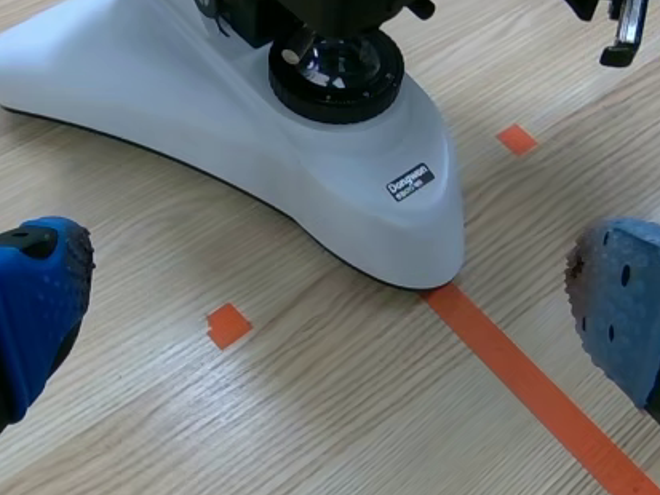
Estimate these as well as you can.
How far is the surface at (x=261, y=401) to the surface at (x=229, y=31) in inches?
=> 6.9 inches.
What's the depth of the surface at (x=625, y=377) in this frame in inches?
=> 4.1 inches.
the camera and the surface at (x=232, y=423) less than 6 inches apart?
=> No.
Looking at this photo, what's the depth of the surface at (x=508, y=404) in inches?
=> 12.0 inches.
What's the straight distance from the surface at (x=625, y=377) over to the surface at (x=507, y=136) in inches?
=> 12.4 inches.
